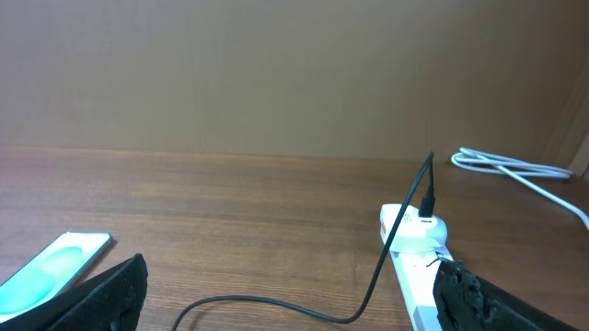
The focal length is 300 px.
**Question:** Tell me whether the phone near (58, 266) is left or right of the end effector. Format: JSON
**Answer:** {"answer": "left"}

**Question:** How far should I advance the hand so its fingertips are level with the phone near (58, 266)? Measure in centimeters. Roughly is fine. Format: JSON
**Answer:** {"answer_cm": 18}

